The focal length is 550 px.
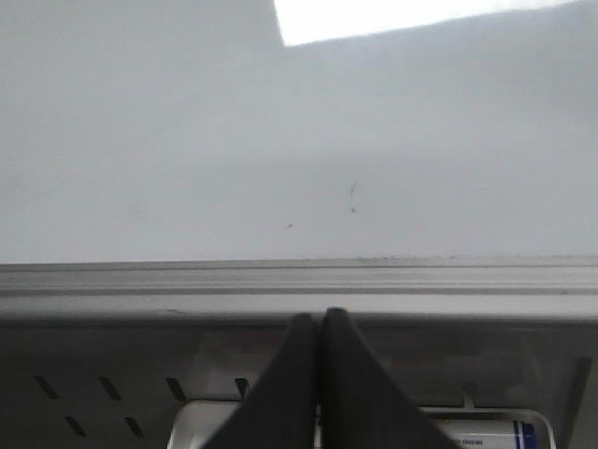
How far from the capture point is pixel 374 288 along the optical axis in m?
0.194

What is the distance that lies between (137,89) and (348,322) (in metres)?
0.150

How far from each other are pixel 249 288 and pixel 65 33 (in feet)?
0.415

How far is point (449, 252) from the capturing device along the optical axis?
0.191 m

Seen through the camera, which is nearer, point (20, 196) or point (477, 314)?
point (477, 314)

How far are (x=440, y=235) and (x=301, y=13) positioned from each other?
9.8cm

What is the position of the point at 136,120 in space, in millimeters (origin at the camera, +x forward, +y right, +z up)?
(217, -63, 40)

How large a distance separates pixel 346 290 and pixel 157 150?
90mm

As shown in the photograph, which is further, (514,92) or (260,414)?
(514,92)

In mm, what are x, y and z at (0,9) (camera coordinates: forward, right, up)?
(228, -121, 87)

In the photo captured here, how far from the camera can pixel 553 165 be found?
189 mm

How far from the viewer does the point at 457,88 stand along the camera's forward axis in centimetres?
19.6

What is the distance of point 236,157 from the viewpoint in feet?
0.685

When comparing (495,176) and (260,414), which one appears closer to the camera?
(260,414)

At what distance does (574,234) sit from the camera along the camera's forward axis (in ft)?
0.606

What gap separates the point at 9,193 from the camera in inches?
8.84

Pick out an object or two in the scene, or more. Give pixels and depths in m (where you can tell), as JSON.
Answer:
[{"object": "short dark stroke", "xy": [352, 197], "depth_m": 0.200}, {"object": "blue-capped marker", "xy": [487, 435], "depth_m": 0.258}, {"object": "slotted panel", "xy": [81, 406]}, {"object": "white tray", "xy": [188, 430]}, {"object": "rail", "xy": [296, 283], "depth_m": 0.198}]

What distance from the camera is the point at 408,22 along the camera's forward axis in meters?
0.201
